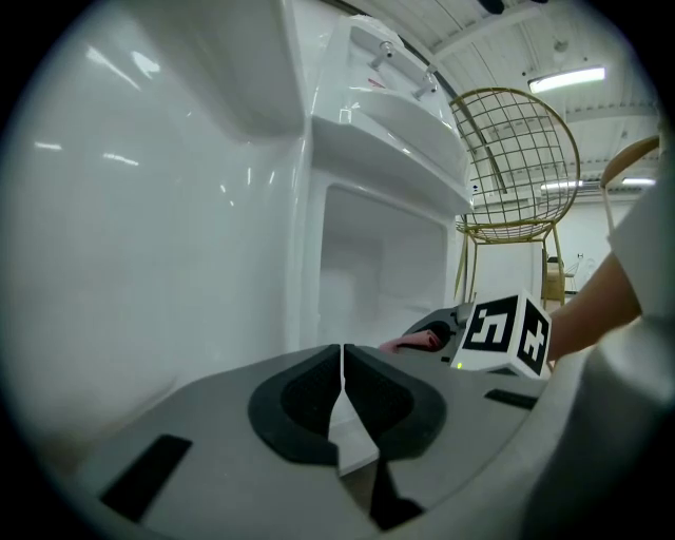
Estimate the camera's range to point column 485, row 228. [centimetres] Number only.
35.7
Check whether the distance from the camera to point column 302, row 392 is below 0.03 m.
Nope
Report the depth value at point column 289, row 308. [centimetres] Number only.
9.7
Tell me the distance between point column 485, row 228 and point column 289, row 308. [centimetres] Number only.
54.1
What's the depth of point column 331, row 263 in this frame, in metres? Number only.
0.327
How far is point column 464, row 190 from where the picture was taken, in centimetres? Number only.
19.6
